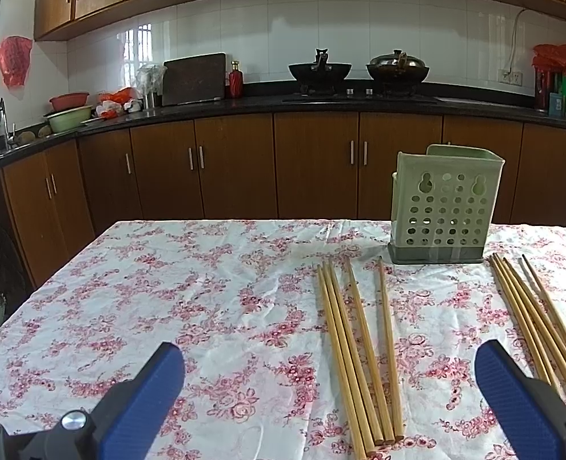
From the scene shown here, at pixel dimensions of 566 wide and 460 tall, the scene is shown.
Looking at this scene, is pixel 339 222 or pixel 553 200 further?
pixel 553 200

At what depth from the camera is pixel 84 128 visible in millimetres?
1739

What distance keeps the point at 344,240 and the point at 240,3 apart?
76.99 inches

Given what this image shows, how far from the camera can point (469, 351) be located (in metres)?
0.272

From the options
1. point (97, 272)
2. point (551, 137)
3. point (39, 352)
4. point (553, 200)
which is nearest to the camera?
point (39, 352)

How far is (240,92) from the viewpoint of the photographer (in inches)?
77.71

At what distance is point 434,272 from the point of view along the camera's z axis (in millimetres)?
402

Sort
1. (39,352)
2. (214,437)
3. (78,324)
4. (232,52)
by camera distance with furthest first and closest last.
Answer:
1. (232,52)
2. (78,324)
3. (39,352)
4. (214,437)

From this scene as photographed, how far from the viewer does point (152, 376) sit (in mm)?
95

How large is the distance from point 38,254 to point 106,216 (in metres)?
0.512

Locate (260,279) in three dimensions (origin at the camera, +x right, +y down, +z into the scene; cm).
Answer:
(-2.7, 5.9, 41.7)

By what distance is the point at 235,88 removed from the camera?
1950 millimetres

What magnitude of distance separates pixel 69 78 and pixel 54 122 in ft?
1.659

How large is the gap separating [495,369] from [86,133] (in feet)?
6.724

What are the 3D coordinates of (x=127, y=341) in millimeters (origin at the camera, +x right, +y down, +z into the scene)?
(-161, 109, 320)

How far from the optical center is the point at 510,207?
147.4 centimetres

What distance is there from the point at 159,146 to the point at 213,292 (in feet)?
4.713

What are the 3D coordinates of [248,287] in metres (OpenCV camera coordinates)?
(-0.041, 0.066, 0.403)

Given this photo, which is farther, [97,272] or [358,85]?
[358,85]

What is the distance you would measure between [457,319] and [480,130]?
1.384 m

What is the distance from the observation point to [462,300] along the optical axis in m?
0.344

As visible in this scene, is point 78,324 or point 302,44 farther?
point 302,44

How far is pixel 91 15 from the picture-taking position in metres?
1.626
